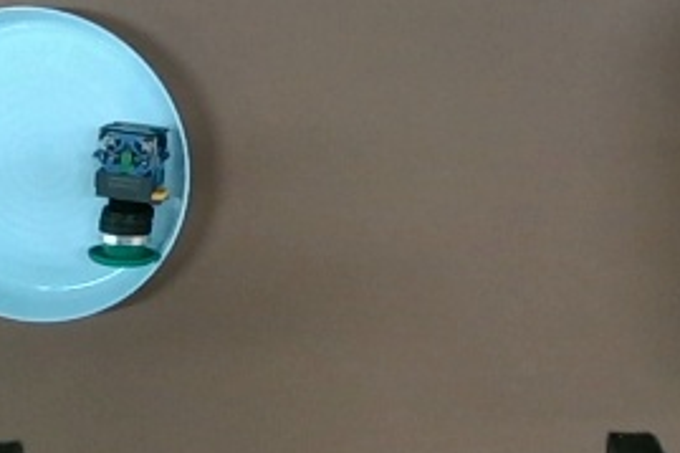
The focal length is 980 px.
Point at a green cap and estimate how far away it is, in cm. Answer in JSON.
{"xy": [130, 188], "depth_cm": 54.2}
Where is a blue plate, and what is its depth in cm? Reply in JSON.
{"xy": [1, 178], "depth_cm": 58.1}
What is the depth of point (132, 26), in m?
0.564
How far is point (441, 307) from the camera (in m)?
0.573
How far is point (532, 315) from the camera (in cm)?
56.9
